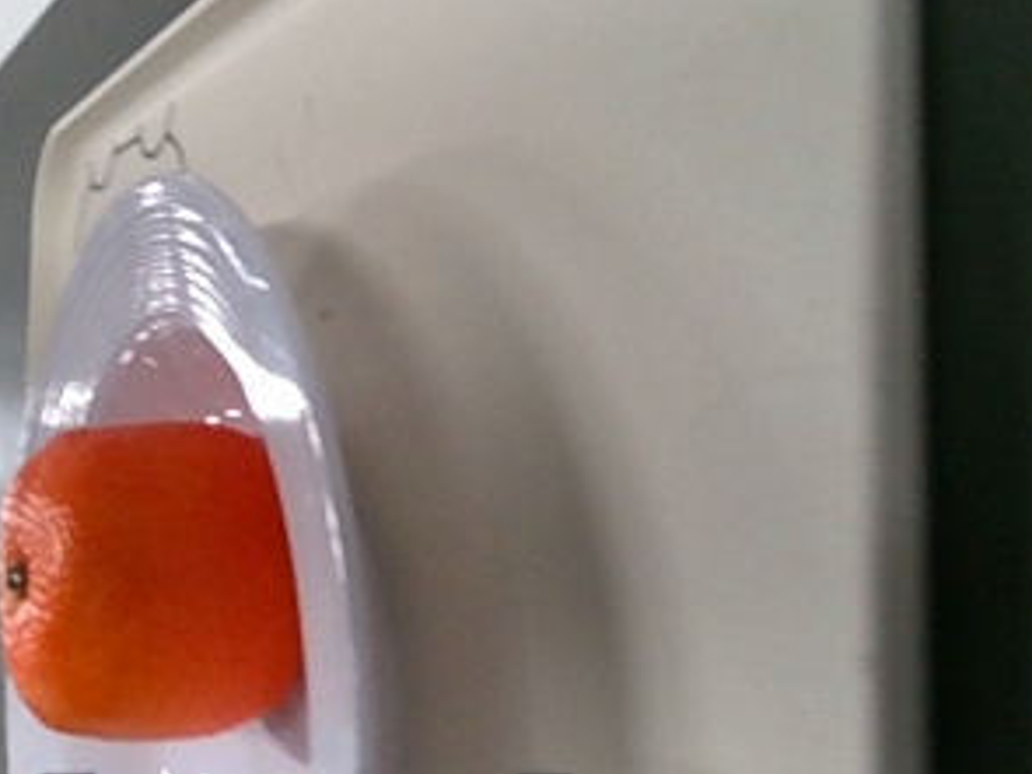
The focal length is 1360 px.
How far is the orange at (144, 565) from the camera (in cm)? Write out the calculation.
Physical size ≈ 6.2 cm
Opposite edges: (135, 424), (156, 738)
Size in the image = √((156 − 135)² + (738 − 424)²) = 315 px
Distance = focal length × physical size ÷ size in the image = 1360 × 6.2 ÷ 315 = 26.8 cm
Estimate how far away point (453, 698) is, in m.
0.238
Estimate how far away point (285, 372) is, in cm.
21.9
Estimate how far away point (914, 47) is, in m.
0.157
